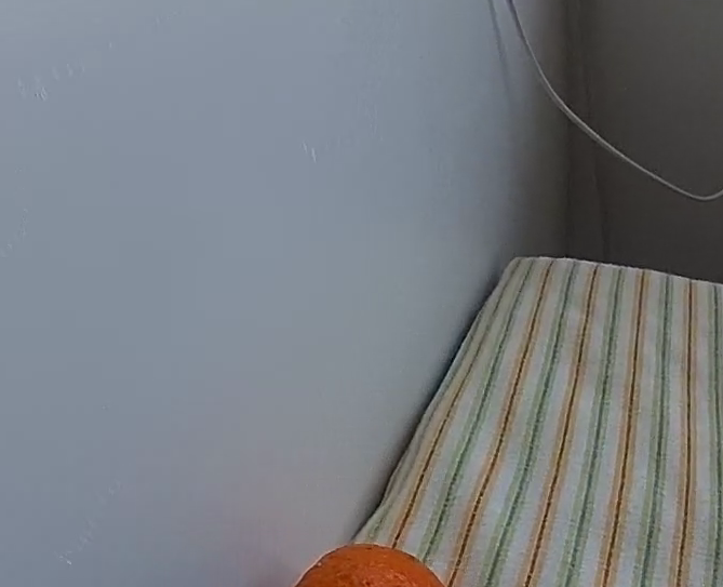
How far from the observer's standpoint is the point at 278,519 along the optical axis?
128mm

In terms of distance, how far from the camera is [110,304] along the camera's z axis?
8.4 cm

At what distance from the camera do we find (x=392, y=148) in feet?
0.528

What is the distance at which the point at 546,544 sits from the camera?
0.465 feet

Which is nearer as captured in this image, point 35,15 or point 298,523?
point 35,15

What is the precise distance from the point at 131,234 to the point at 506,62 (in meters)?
0.202

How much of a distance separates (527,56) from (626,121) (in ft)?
0.483

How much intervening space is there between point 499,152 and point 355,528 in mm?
153

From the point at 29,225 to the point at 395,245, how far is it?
0.107 metres

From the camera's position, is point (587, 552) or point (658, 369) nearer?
point (587, 552)

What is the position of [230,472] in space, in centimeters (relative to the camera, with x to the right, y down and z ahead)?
(-2.3, 3.1, 11.1)

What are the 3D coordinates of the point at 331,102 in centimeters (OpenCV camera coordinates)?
(-0.6, -3.9, 13.2)

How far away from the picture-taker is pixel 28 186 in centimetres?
7.0

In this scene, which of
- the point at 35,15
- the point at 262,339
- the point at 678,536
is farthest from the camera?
the point at 678,536

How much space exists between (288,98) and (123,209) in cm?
4.5

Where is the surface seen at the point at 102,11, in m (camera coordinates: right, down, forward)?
(-0.032, -0.038, 0.076)

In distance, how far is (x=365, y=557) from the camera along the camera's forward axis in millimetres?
116

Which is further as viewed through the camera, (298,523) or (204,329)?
(298,523)

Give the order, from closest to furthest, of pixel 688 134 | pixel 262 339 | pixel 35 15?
pixel 35 15 < pixel 262 339 < pixel 688 134

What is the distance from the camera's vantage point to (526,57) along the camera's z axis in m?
0.276

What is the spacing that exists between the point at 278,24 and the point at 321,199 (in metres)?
0.037

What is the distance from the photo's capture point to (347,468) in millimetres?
154

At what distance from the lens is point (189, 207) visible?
9.7cm
